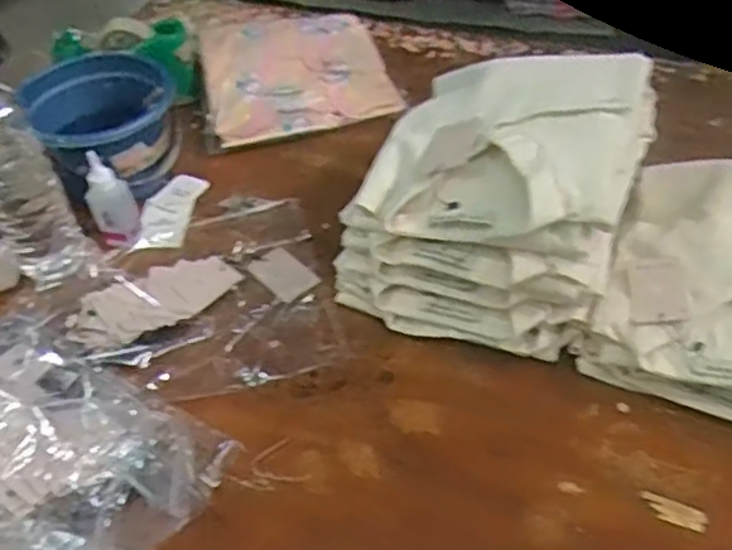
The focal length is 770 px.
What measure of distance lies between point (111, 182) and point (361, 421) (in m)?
0.404

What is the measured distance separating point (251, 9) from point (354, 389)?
0.803 meters

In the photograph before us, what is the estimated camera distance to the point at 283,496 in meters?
0.709

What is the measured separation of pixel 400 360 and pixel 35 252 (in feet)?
1.477

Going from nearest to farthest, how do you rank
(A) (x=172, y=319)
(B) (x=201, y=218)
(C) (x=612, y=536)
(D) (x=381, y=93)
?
(C) (x=612, y=536) < (A) (x=172, y=319) < (B) (x=201, y=218) < (D) (x=381, y=93)

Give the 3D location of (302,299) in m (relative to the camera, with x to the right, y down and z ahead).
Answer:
(-0.069, 0.027, 0.832)

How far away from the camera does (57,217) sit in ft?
2.813

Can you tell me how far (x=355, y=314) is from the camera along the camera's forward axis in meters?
0.834

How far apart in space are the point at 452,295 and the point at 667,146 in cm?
44.9

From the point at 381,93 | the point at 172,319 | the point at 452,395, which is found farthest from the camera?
the point at 381,93

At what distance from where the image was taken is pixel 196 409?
76.2 cm

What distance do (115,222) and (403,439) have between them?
43.5 centimetres

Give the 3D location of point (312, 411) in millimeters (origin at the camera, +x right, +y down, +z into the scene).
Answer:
(-53, 137, 769)

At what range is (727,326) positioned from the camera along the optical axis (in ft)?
2.300

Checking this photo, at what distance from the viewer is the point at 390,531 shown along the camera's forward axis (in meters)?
0.676

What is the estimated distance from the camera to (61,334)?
836 millimetres

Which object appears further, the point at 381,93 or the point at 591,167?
the point at 381,93

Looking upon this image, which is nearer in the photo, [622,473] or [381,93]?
[622,473]

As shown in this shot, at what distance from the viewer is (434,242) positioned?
754mm

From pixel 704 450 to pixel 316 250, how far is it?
0.466 m

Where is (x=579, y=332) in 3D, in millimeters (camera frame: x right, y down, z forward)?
(214, 58, 773)

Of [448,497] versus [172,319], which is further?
[172,319]

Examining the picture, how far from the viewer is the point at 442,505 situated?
2.255 ft
